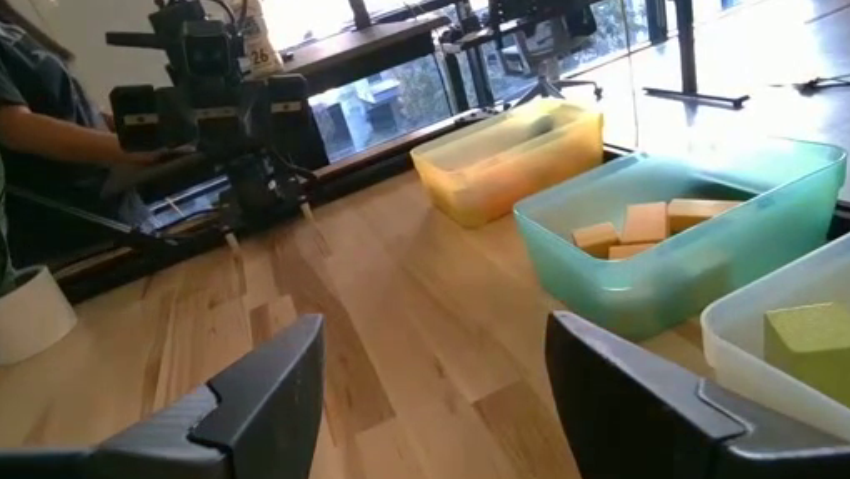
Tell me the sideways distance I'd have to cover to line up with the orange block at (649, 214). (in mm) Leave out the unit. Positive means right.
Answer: +187
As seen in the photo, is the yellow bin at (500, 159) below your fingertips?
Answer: no
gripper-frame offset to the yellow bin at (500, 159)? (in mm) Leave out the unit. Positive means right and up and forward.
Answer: +96, -54, +430
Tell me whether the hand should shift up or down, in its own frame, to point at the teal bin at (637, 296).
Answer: down
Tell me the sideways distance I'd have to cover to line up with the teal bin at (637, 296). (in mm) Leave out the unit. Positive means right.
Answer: +137
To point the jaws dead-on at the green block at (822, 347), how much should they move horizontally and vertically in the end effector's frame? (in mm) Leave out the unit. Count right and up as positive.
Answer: +169, -63
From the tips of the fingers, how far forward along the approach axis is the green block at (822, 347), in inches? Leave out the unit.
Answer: 3.9
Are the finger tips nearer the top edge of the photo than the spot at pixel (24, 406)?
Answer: yes
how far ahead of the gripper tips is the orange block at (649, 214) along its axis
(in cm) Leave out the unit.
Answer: 30.0
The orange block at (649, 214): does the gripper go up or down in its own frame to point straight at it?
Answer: down
